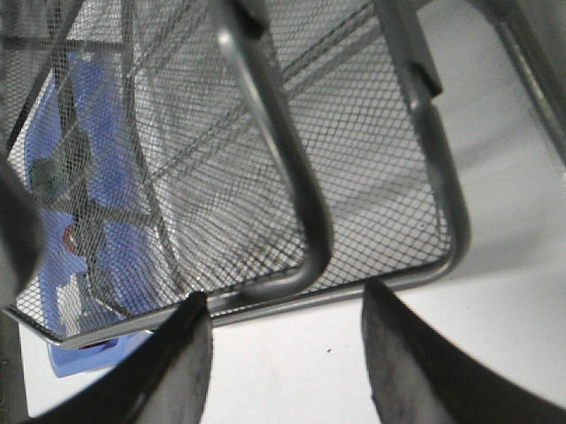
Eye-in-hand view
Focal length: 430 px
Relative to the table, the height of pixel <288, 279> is 4.1 in.
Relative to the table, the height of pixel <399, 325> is 4.1 in.
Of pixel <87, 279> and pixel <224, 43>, pixel <224, 43> is higher.
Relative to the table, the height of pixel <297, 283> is 4.1 in.
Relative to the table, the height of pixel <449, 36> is 0.0 in.
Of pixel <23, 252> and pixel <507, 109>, pixel <23, 252> is higher.
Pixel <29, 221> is 6.4 in above the table.
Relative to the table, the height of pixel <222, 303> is 4.1 in.
